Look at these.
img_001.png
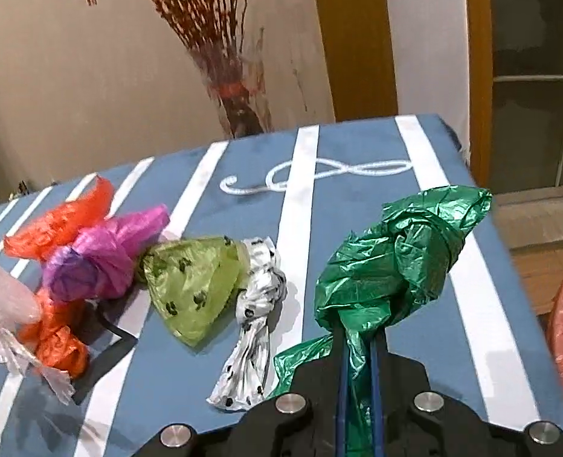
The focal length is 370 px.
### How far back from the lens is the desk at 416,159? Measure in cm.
37.4

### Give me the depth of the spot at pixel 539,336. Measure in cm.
18.1

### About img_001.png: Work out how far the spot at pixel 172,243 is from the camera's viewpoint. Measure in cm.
31.6

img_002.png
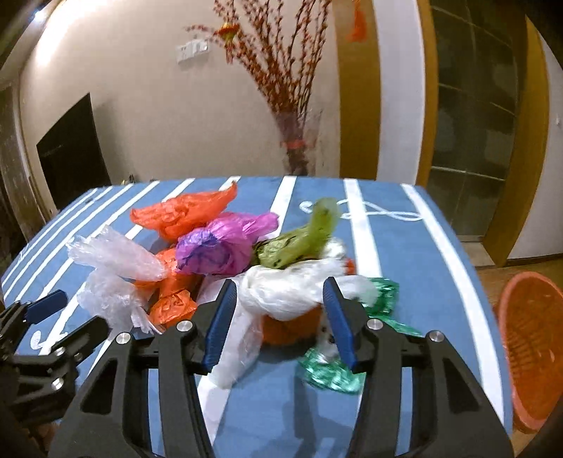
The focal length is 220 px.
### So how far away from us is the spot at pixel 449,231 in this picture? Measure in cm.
28.1

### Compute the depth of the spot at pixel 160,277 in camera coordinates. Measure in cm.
19.4

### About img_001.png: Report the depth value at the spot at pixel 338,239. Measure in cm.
30.4

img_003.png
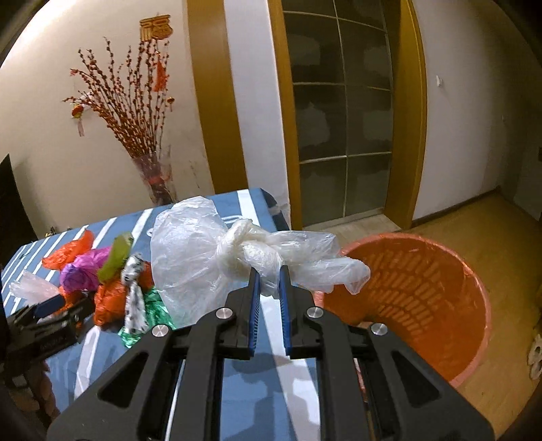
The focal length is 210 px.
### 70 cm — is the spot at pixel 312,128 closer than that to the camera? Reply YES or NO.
NO

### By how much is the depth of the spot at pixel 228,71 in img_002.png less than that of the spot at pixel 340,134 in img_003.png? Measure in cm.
56.6

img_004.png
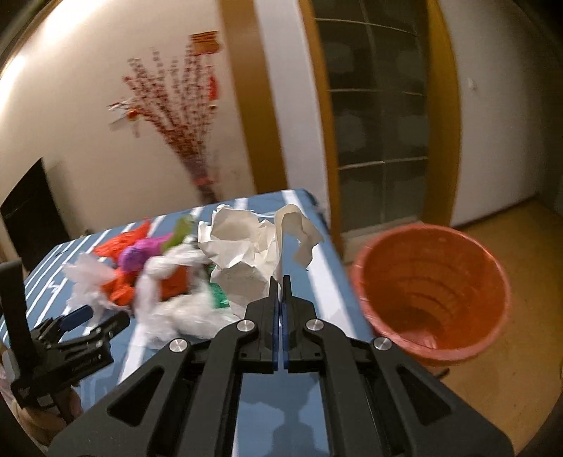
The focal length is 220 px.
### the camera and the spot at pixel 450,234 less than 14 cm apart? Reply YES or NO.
NO

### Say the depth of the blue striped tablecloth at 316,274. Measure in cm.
30.5

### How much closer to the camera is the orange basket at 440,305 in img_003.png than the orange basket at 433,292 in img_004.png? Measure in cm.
12.5

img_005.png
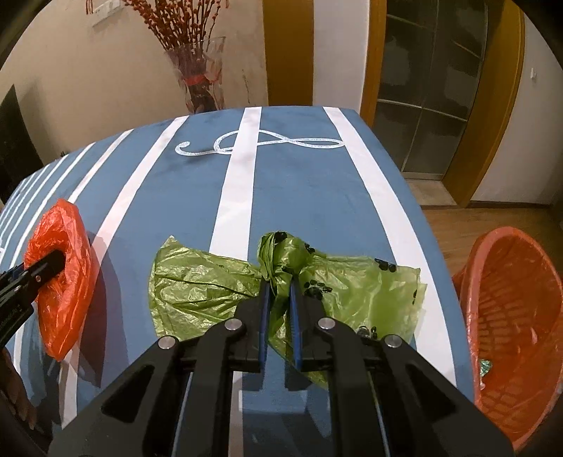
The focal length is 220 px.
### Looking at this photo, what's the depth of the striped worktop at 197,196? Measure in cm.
18.7

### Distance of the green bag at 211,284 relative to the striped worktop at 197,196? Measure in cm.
9.4

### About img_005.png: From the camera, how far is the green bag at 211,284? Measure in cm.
12.6

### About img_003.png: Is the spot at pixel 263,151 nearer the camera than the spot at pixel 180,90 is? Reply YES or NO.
NO

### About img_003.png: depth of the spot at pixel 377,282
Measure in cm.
36.3

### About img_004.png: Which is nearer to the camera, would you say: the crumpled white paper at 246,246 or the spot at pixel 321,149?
crumpled white paper at 246,246

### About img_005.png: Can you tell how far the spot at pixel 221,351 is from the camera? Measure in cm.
6.1

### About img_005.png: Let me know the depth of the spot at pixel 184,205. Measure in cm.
18.1

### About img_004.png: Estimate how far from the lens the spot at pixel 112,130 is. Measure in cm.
79.4

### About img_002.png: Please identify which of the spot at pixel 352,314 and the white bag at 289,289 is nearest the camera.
spot at pixel 352,314

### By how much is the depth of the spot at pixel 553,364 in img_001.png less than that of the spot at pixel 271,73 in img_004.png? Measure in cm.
62.9

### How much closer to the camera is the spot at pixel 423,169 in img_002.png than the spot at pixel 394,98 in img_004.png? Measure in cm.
35.8

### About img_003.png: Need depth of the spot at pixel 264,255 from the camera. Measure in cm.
12.1

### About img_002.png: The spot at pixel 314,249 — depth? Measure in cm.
17.0

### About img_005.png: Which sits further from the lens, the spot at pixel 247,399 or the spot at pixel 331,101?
spot at pixel 331,101

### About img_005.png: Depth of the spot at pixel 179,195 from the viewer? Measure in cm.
19.0

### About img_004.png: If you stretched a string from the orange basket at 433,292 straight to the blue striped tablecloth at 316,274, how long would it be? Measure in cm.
32.1

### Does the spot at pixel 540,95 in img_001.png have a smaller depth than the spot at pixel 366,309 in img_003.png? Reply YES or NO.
NO

